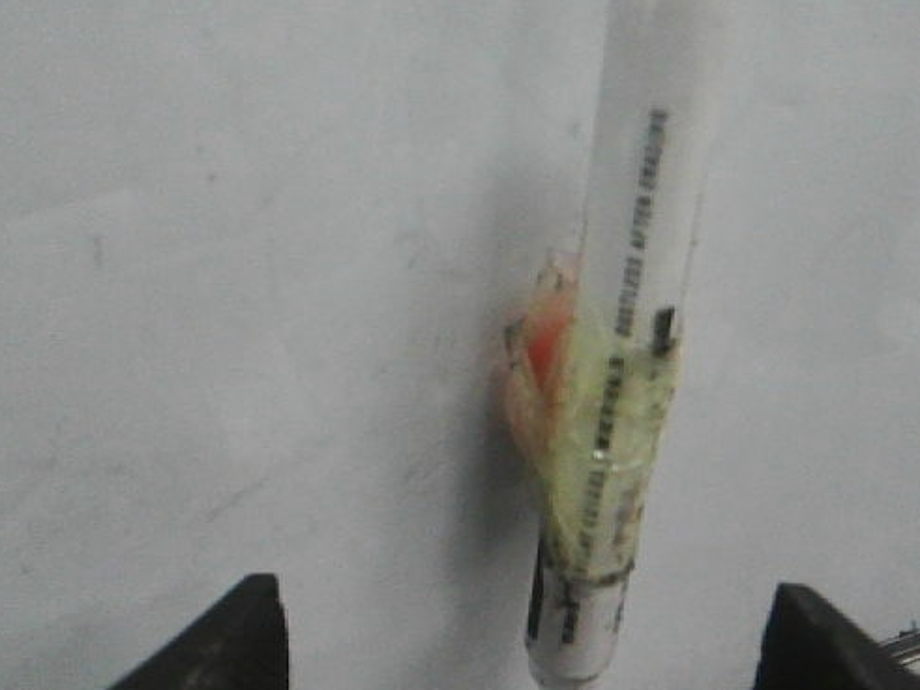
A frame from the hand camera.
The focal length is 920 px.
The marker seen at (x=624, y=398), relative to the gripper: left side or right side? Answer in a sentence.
The lateral correction needed for the marker seen at (x=624, y=398) is to the right.

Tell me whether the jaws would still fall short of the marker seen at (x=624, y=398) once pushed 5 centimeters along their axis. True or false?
false

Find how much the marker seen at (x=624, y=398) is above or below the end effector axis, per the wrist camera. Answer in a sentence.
The up/down offset of the marker seen at (x=624, y=398) from the tool axis, in the gripper frame, is 2.5 centimeters up.

